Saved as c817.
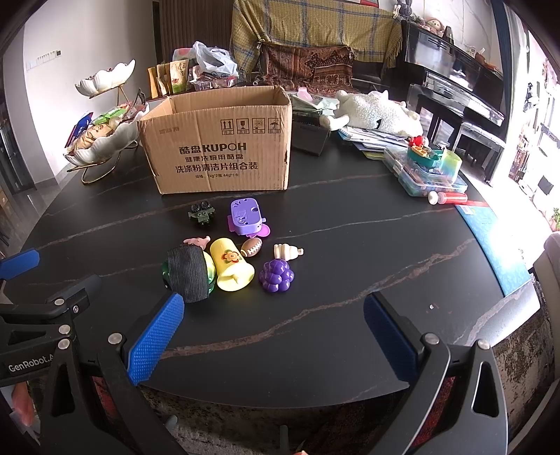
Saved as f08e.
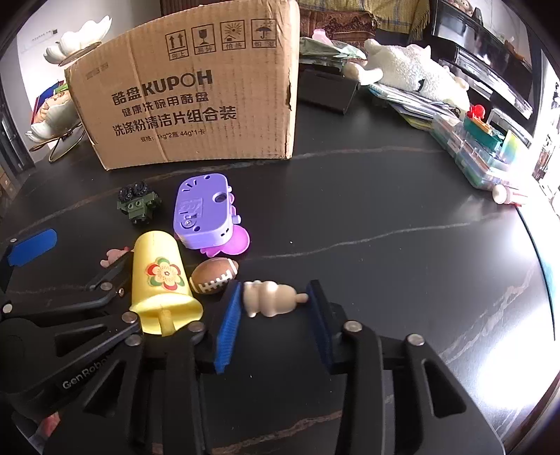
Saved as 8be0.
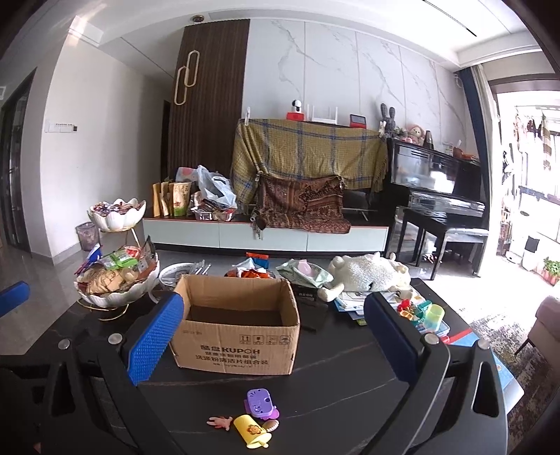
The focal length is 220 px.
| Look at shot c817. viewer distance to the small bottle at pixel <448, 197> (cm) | 34 |
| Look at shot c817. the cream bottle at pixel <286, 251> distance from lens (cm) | 26 |
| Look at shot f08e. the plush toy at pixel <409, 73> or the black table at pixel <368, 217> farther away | plush toy |
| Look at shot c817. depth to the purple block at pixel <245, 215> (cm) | 29 |
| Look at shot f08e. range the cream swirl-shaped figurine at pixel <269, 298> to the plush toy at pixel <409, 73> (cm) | 46 |
